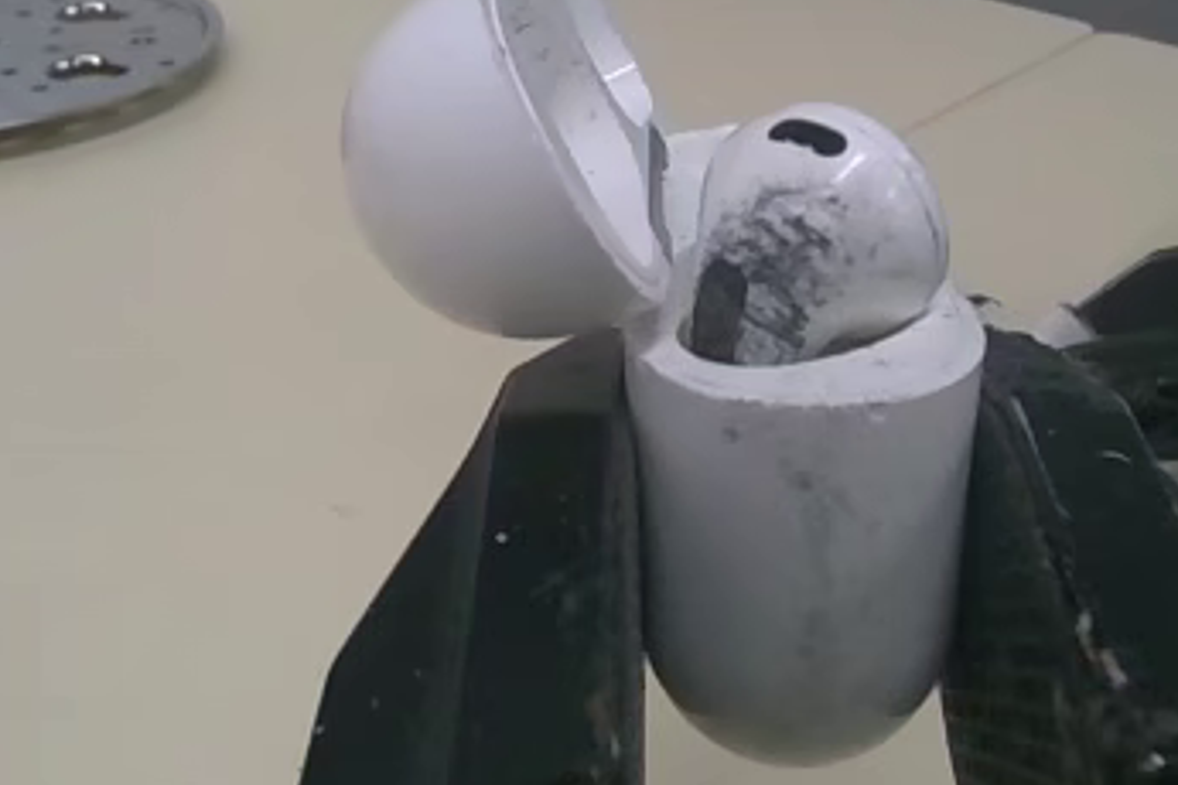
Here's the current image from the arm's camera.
Estimate the camera-relative 3D coordinates of the earbud. Units: inches. Axes: x right, y down, z forward. (0.3, -0.1, 2.9)
In the camera's frame, with x right, y down, z forward, what is the (x, y, z) position of the lid in inches? (-0.4, -0.2, 2.9)
